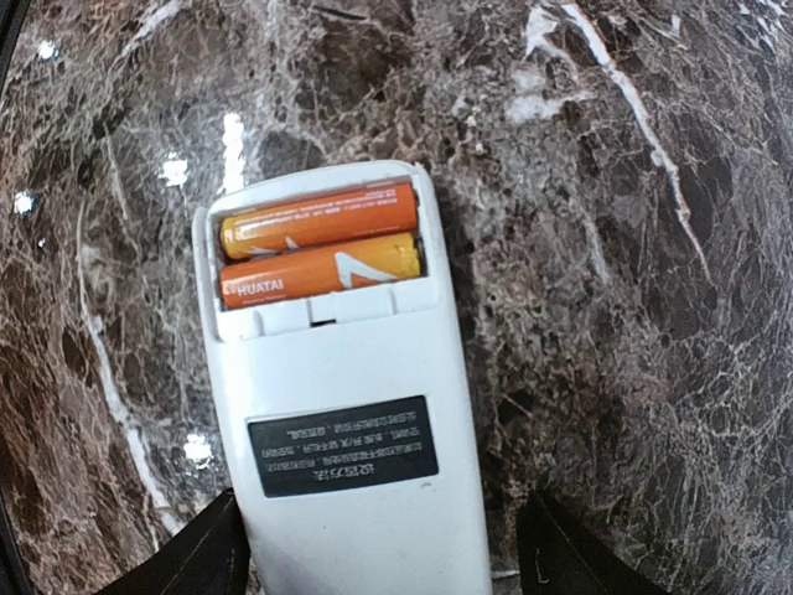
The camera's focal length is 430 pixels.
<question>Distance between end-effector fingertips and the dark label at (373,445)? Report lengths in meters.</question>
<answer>0.03</answer>
